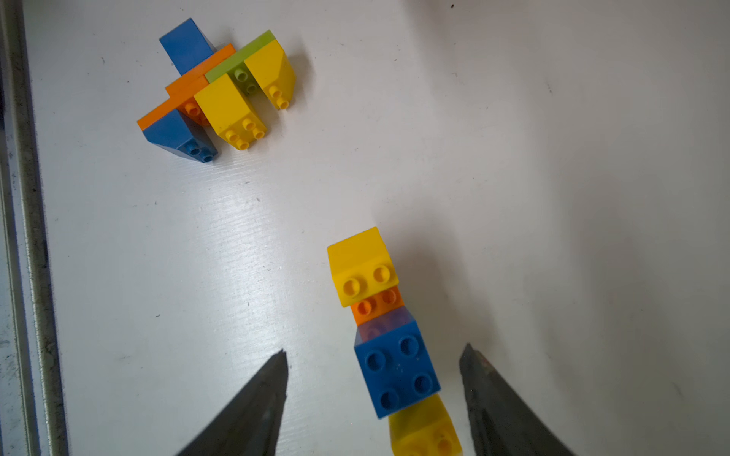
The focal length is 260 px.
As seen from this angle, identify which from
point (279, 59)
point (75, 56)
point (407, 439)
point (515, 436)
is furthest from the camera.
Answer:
point (75, 56)

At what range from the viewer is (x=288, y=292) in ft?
0.715

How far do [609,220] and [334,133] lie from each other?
9.94 inches

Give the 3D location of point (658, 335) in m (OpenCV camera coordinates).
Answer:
(0.244, 0.087, 0.215)

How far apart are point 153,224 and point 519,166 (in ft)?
1.070

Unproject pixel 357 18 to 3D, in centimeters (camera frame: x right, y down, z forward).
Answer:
(-1.1, -18.1, 24.1)

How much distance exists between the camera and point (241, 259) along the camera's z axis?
220 mm

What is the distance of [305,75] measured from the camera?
0.774 ft

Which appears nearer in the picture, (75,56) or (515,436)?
(515,436)

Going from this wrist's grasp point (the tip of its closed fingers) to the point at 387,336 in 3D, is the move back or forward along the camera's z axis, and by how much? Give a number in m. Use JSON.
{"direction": "forward", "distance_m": 0.028}

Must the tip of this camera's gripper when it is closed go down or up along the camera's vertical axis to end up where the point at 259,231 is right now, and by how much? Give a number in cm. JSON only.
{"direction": "up", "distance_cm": 4.5}

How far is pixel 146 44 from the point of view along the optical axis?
9.40 inches

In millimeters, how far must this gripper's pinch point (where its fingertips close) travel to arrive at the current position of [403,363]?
34

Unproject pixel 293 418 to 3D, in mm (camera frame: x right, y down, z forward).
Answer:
(-62, 147, 208)

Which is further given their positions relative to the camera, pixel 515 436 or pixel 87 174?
pixel 87 174

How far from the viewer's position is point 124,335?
0.703 feet

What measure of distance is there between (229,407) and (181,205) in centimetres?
21.0

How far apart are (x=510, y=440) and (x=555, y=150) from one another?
0.777 feet

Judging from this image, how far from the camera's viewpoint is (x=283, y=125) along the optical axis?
231 millimetres

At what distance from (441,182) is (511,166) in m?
0.064

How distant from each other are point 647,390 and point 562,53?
283 mm

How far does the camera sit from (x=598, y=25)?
0.241m

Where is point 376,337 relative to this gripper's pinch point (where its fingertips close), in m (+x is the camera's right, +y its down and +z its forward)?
(0.003, 0.000, 0.028)

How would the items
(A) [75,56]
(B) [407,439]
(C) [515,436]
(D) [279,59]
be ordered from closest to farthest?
(C) [515,436] < (B) [407,439] < (D) [279,59] < (A) [75,56]

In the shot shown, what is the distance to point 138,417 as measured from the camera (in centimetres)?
20.8

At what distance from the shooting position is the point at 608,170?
22.8 cm
